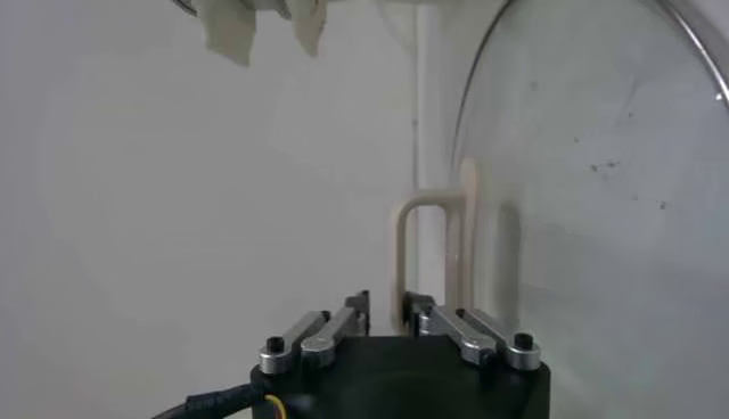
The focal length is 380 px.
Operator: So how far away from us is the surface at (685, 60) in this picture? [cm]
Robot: I'd estimate 10.1 cm.
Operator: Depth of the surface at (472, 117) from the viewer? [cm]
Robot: 28.6 cm or so.
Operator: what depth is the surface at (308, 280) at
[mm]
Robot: The surface at (308, 280) sits about 626 mm away.
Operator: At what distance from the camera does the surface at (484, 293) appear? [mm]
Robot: Looks like 269 mm.
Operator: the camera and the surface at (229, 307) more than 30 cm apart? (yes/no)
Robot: Yes.
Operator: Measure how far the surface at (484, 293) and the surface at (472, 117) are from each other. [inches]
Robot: I'd say 5.2 in.
